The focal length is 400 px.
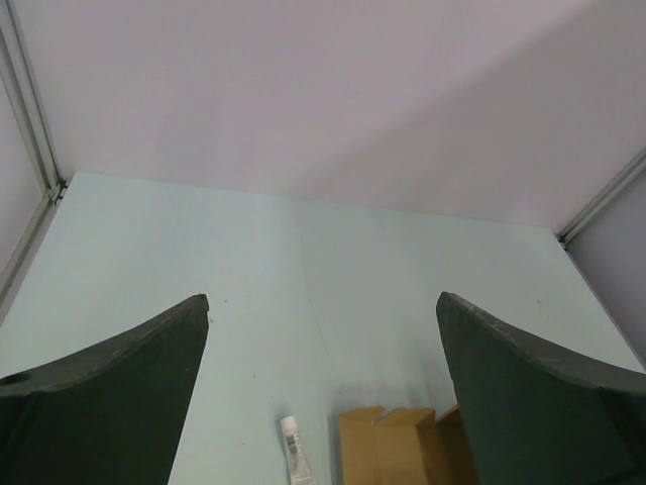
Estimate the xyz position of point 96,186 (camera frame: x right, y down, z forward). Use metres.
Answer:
(-0.417, -0.107, 0.709)

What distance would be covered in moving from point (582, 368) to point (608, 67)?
32.67 inches

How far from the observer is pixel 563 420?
0.071 m

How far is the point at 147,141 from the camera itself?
0.692 metres

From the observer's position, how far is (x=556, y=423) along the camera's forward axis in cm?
7.4

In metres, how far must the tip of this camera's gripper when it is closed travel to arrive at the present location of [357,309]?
0.542

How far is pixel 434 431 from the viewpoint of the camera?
1.875 feet

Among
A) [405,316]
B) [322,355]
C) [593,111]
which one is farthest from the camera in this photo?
[593,111]

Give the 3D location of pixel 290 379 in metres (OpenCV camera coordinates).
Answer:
(-0.053, 0.194, 0.571)

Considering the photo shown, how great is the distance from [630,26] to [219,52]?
66.2 cm

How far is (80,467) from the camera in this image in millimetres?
72

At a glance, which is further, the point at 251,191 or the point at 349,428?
the point at 251,191

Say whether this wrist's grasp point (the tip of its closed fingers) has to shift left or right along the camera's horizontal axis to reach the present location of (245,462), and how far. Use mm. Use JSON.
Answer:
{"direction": "left", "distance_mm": 98}

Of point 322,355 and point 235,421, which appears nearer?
point 235,421

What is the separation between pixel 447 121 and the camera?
0.738m

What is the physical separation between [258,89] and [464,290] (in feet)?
1.771

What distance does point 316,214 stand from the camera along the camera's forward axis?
2.657 ft

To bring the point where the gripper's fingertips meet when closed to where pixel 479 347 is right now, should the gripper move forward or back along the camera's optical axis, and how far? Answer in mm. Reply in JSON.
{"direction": "back", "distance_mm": 41}

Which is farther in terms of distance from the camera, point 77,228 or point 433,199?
point 433,199

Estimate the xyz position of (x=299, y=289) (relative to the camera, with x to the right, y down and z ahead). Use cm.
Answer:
(-4.7, 7.5, 67.7)

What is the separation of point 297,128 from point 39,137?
16.82 inches

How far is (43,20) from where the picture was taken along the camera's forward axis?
532mm

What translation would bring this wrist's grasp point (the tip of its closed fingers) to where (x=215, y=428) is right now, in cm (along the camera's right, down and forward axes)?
(-14.0, 21.7, 35.3)

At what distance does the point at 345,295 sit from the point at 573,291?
539 millimetres

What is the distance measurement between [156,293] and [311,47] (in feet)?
1.465

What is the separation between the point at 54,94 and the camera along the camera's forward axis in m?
0.610

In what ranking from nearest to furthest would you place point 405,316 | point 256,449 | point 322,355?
1. point 256,449
2. point 322,355
3. point 405,316
